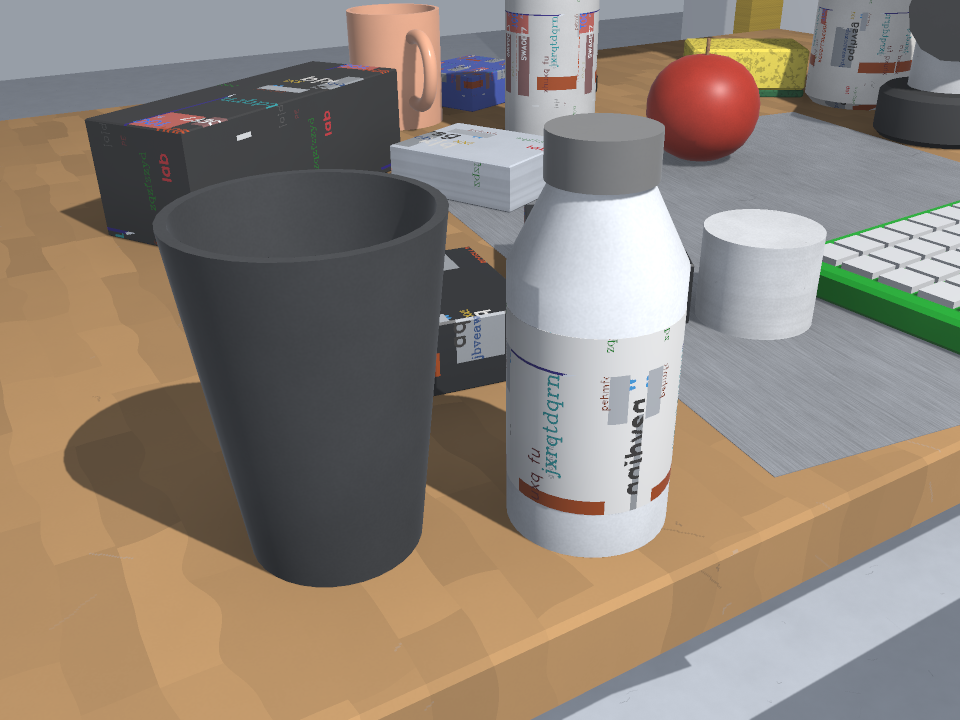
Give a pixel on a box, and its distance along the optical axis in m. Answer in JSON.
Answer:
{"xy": [241, 136], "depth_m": 0.483}

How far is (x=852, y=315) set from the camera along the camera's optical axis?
0.40 metres

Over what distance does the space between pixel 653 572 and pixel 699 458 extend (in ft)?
0.20

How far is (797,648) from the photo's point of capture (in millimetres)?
1049

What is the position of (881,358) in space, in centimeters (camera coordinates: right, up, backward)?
(16.0, 0.1, -36.6)

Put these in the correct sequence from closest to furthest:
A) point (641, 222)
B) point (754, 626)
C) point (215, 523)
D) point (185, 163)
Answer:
1. point (641, 222)
2. point (215, 523)
3. point (185, 163)
4. point (754, 626)

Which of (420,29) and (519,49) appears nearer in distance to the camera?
(519,49)

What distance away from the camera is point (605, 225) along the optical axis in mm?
223

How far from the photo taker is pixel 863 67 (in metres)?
0.73

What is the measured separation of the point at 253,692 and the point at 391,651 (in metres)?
0.03

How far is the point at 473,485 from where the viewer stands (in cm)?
29.3

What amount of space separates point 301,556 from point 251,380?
5.7 cm

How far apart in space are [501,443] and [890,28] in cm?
58.6

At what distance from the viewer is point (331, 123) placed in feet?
1.79

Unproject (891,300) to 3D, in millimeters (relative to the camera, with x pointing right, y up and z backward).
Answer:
(173, 25, -385)

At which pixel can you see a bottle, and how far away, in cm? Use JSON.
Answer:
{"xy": [594, 341], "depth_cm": 22.9}

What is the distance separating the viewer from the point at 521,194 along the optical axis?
21.11 inches

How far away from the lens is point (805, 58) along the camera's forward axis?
30.87 inches

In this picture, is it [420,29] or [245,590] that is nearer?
[245,590]
